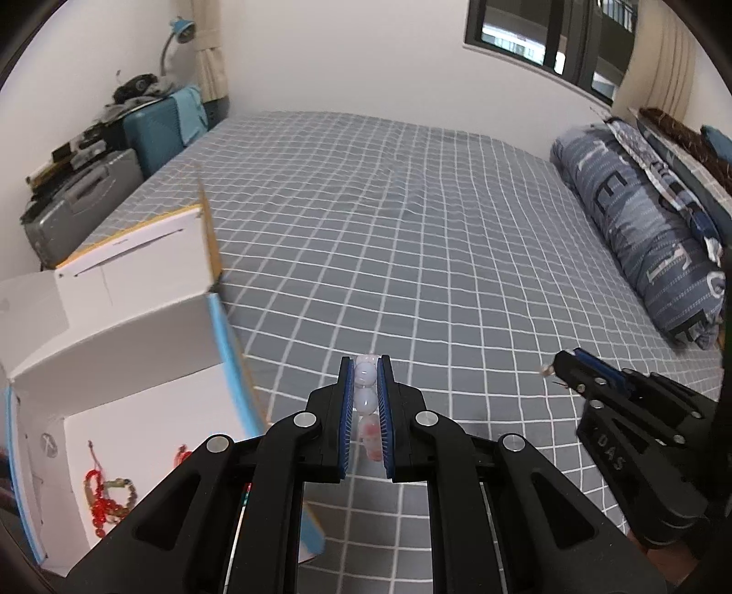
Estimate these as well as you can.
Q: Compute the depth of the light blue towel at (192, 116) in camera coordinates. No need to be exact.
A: 31 inches.
